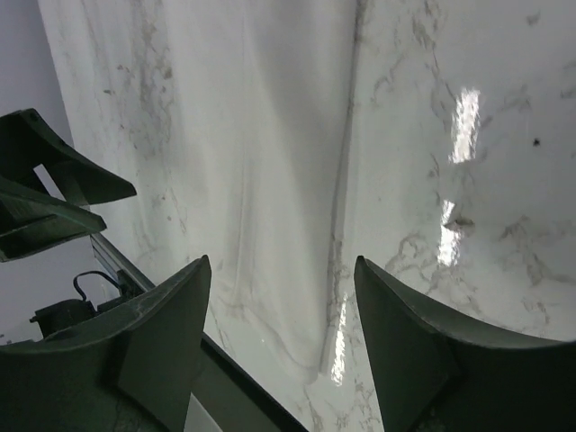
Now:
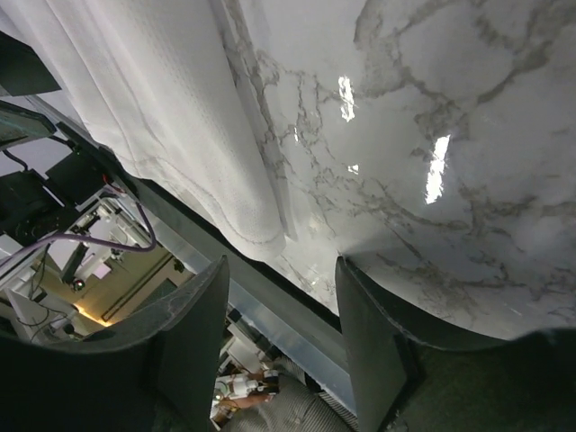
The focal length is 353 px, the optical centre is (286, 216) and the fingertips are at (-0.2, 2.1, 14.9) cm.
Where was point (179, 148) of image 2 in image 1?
[267, 299]
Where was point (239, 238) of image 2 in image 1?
[290, 360]
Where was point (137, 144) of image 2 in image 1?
[240, 295]
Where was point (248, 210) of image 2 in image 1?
[309, 341]
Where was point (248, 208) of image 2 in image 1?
[309, 339]
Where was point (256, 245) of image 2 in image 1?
[300, 368]
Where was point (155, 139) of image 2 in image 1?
[250, 293]
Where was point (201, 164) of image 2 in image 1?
[289, 310]
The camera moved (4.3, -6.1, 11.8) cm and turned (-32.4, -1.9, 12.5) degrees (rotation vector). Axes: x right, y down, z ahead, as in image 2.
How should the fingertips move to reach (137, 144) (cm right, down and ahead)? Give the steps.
Same point in image 1: (240, 295)
Lens distortion: small
Corrected for the turn = (240, 295) rotated by (32.4, 1.9, -12.5) degrees = (247, 98)
Shift in x = 247 - 137 = 110 px
Pixels from centre = 247 - 286 = -39 px
Depth = (focal length * move right - pixels from centre * move ahead) / shift = (353 * 4.3 - (-39) * 11.8) / 110 = (1517.9 - (-460.2)) / 110 = 1978.1 / 110 = 18.0 cm
Right of the camera = (x - centre x) * depth / focal length = (137 - 286) * 18.0 / 353 = -7.6 cm
Down from the camera = (y - centre y) * depth / focal length = (144 - 216) * 18.0 / 353 = -3.7 cm
From the fingertips = (right, down, depth) - fingertips = (-7.6, -3.7, 18.0) - (-0.2, 2.1, 14.9) = (-7.4, -5.8, 3.1) cm
Between the fingers? no
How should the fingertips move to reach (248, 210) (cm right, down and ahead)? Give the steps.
Same point in image 1: (309, 341)
Lens distortion: small
Corrected for the turn = (309, 341) rotated by (32.4, 1.9, -12.5) degrees = (324, 128)
Shift in y = 128 - 210 = -82 px
Pixels from centre = 128 - 216 = -88 px
Depth = (focal length * move down - pixels from centre * move ahead) / shift = (353 * (-6.1) - (-88) * 11.8) / (-82) = (-2153.3 - (-1038.4)) / (-82) = -1114.9 / (-82) = 13.6 cm
Right of the camera = (x - centre x) * depth / focal length = (248 - 286) * 13.6 / 353 = -1.5 cm
Down from the camera = (y - centre y) * depth / focal length = (210 - 216) * 13.6 / 353 = -0.2 cm
From the fingertips = (right, down, depth) - fingertips = (-1.5, -0.2, 13.6) - (-0.2, 2.1, 14.9) = (-1.3, -2.3, -1.3) cm
Between the fingers? no
